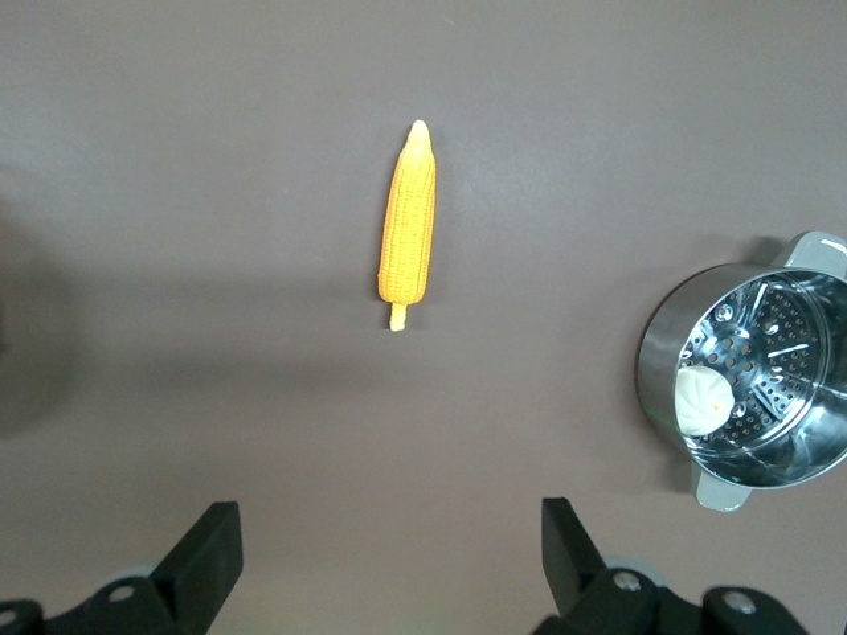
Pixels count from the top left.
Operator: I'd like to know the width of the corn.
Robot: Approximately 4.6 cm
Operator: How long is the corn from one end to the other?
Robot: Approximately 21.1 cm
